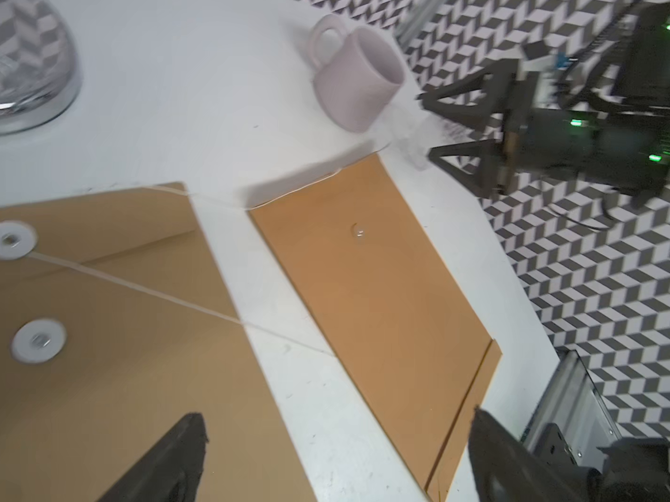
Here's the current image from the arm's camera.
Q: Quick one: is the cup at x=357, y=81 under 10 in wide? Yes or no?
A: yes
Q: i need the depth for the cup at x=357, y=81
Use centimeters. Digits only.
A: 40.3
